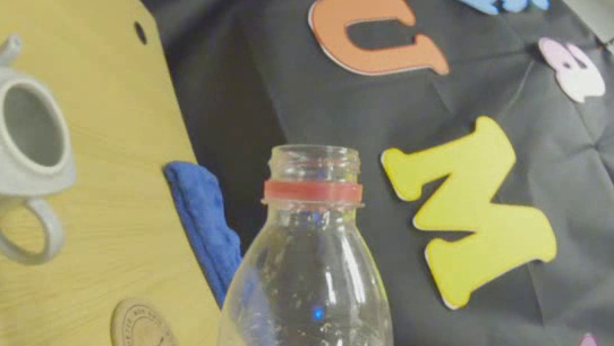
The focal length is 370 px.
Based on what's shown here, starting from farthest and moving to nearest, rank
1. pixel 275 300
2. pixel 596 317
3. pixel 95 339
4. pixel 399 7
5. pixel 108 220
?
pixel 399 7 > pixel 596 317 > pixel 108 220 > pixel 95 339 > pixel 275 300

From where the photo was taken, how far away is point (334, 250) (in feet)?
0.338

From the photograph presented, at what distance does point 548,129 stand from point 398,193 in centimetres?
47.7

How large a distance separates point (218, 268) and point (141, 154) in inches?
8.65

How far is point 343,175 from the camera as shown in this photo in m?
0.110

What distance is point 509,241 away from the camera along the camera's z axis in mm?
656

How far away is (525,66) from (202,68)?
86.1 cm

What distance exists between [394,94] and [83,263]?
72.2 centimetres

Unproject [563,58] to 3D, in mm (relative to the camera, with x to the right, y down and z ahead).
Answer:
(798, -444, 886)

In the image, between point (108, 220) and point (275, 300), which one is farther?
point (108, 220)

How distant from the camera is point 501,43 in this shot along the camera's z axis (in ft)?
2.920

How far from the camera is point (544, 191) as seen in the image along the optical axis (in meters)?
0.708

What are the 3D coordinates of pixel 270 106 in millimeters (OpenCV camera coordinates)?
(-78, -164, 767)

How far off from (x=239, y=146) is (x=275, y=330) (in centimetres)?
66.5

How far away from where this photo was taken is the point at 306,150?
0.358 feet

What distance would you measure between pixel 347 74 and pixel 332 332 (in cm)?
78.5

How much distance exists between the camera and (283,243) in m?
0.104

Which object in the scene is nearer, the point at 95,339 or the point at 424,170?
the point at 95,339

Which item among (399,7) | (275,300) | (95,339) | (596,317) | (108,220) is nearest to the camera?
(275,300)

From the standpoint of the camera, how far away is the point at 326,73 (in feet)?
2.648

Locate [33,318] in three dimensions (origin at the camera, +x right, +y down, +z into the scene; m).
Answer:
(-0.173, 0.095, 0.161)

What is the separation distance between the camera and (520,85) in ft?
2.707

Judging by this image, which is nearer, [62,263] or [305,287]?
[305,287]
